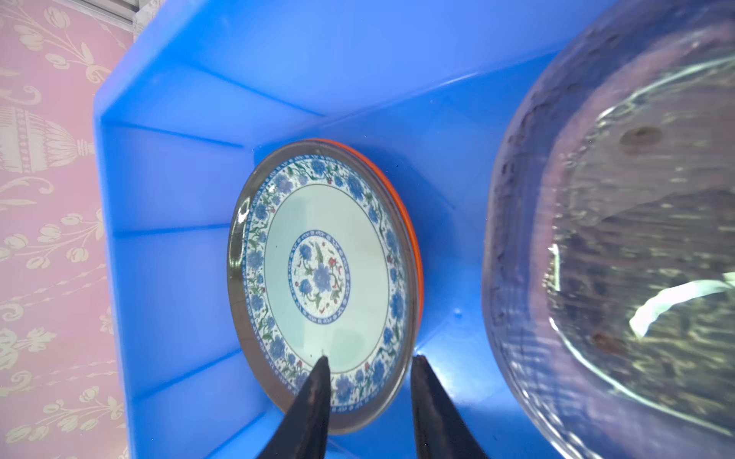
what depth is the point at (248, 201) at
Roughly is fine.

18 cm

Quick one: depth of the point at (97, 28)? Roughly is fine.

39 cm

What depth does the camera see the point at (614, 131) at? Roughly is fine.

8 cm

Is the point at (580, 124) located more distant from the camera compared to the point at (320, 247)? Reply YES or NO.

NO

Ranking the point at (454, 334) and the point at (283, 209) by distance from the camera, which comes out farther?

the point at (283, 209)

